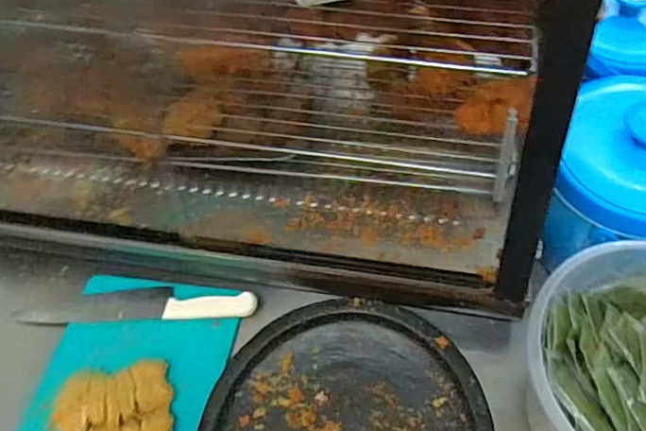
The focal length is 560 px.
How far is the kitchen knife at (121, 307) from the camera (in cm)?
82.3
